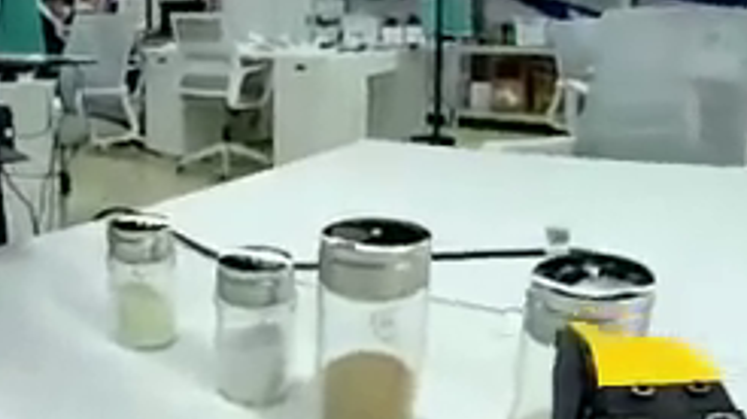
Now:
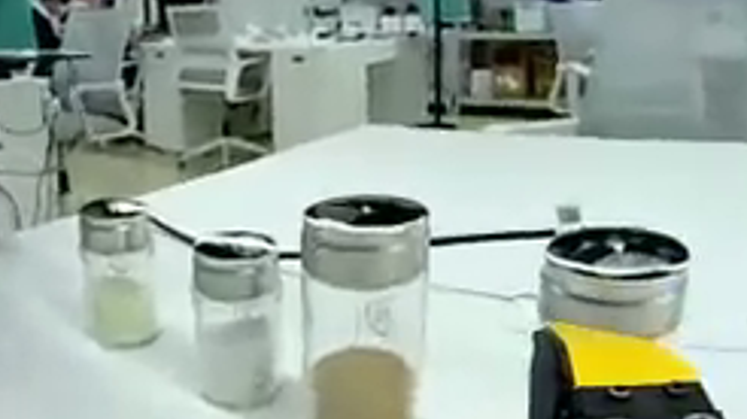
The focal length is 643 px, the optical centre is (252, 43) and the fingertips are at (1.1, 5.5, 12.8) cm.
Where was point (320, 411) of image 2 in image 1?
[328, 408]
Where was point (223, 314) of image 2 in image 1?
[242, 320]
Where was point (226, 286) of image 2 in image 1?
[246, 295]
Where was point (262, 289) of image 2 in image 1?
[278, 299]
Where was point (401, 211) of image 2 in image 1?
[407, 233]
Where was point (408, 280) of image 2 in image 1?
[411, 294]
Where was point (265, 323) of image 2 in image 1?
[280, 329]
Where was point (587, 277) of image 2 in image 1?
[566, 297]
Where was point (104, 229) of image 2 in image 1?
[131, 241]
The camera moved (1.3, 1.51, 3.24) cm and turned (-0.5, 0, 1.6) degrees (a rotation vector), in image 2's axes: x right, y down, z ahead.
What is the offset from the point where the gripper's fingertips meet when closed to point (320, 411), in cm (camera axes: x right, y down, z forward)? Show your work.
Same point in image 1: (328, 408)
Lens distortion: too large to triangulate
Estimated depth ≈ 24.4 cm
Right of the camera ≈ 3.0 cm
Down from the camera ≈ 16.0 cm
Offset = (right, down, depth) - fingertips = (3.0, 16.0, 24.4) - (1.1, 5.5, 12.8) = (1.9, 10.5, 11.6) cm
Would closing now pinch that exact spot? no
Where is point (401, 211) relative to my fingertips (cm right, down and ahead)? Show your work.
Same point in image 1: (407, 233)
Lens distortion: too large to triangulate
Estimated depth ≈ 25.2 cm
Right of the camera ≈ 6.1 cm
Down from the camera ≈ 6.9 cm
Offset = (right, down, depth) - fingertips = (6.1, 6.9, 25.2) - (1.1, 5.5, 12.8) = (5.0, 1.4, 12.4) cm
Would closing now pinch that exact spot? no
